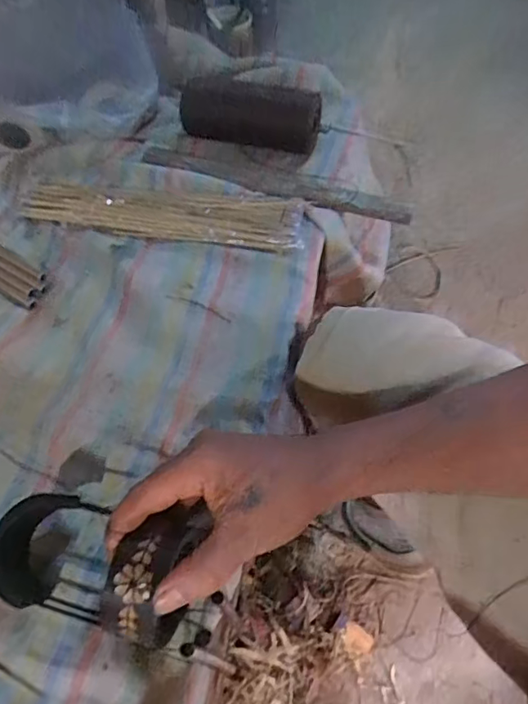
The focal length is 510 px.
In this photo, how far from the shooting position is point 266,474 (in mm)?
294

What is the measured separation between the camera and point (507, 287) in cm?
100.3

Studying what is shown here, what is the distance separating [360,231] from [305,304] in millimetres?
157

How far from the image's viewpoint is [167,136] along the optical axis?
0.57 metres

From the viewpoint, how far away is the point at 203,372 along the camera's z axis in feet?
1.39

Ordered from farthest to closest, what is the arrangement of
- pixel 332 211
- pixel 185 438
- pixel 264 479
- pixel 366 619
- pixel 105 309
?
1. pixel 366 619
2. pixel 332 211
3. pixel 105 309
4. pixel 185 438
5. pixel 264 479

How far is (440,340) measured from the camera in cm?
38.6

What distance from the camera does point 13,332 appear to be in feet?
1.49

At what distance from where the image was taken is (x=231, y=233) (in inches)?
19.61

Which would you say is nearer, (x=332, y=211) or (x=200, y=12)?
(x=332, y=211)

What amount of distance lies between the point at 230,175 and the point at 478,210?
0.71m

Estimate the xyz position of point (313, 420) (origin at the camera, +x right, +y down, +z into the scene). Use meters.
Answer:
(0.038, 0.053, 0.390)

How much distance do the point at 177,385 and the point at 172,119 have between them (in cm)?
34.2

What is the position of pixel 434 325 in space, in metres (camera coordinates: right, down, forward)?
(0.134, -0.021, 0.397)

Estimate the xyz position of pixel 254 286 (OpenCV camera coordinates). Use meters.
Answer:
(-0.009, -0.062, 0.477)

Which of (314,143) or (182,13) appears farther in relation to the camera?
(182,13)

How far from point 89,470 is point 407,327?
0.26 m

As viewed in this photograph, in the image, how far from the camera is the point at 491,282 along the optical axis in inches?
39.58

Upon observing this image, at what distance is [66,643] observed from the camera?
0.32 metres

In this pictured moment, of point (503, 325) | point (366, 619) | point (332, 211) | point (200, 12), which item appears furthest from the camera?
point (503, 325)

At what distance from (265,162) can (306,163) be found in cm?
4.4

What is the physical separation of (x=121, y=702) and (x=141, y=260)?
353mm

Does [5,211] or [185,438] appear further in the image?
[5,211]
